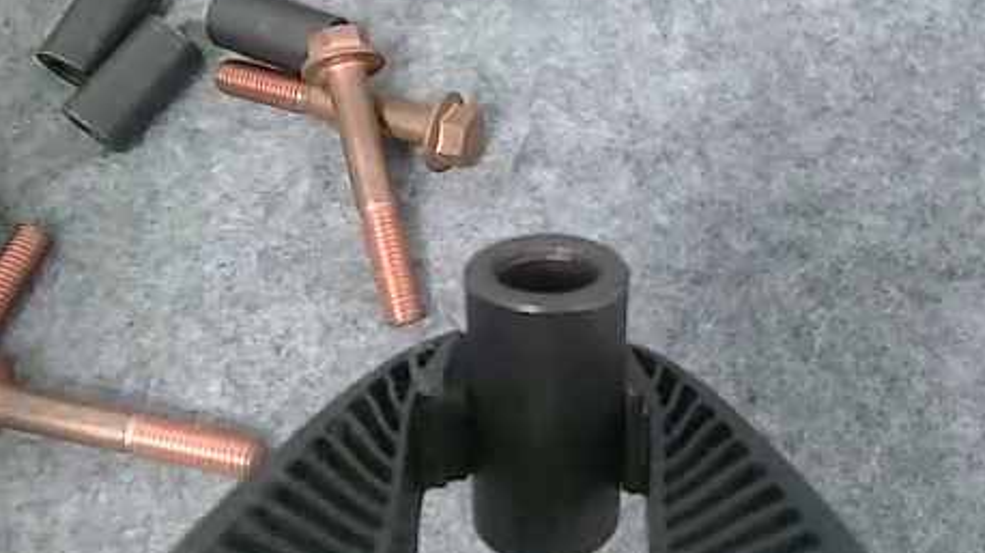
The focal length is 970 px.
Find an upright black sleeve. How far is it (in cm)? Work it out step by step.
Position in the image: (545, 302)
Opposite edges: (463, 397), (624, 402)
Apparent size = sqrt((624 - 463)^2 + (402 - 397)^2) = 161 px
True size: about 2.1 cm
Depth = focal length * true size / apparent size = 970 * 2.1 / 161 = 12.7 cm
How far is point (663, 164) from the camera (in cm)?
25.0
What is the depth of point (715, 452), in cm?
10.7
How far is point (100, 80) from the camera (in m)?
0.249
